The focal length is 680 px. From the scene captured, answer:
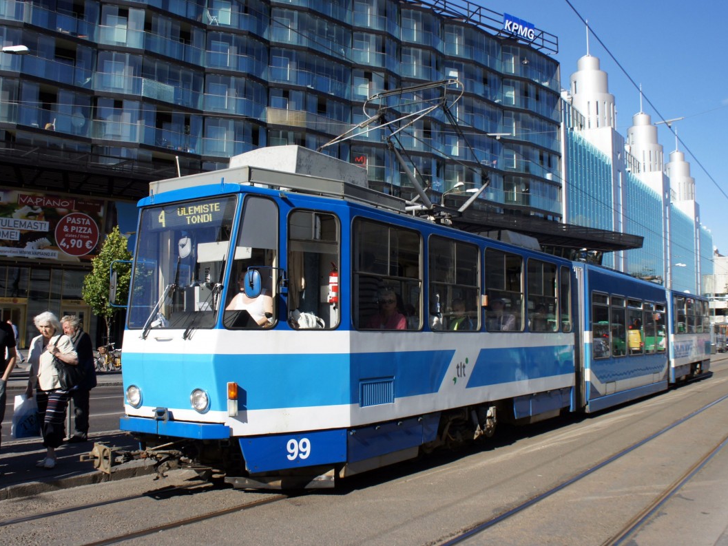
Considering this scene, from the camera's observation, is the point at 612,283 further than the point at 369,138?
No

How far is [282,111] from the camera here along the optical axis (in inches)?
1597

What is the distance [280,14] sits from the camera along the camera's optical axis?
41187 millimetres

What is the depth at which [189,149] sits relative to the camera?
121ft

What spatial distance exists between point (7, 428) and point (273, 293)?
6722mm

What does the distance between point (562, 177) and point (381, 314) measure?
54144 millimetres

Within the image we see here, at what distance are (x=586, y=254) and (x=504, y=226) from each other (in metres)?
28.3

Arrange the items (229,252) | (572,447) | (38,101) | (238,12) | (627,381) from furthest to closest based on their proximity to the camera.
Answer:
(238,12)
(38,101)
(627,381)
(572,447)
(229,252)

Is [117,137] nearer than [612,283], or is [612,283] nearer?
[612,283]

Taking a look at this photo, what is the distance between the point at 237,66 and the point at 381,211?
34.0m

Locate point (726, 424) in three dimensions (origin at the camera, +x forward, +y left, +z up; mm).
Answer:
(12159, -6519, -2726)

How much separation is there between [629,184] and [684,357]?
58.8 m

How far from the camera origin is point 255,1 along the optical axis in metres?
39.6

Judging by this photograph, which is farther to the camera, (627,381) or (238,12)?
(238,12)

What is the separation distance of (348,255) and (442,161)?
4293 centimetres

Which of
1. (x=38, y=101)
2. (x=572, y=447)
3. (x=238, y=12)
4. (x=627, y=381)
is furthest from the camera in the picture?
(x=238, y=12)

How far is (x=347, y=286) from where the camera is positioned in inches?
264

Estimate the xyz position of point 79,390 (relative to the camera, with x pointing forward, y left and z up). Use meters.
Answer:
(8.65, 3.60, -1.48)

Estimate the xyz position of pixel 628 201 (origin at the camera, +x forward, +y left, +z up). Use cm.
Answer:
(7336, -2867, 776)

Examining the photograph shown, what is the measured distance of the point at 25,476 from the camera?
22.8ft

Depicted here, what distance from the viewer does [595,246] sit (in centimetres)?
4794

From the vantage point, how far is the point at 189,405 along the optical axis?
6.10m

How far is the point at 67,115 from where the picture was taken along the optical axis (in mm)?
33454
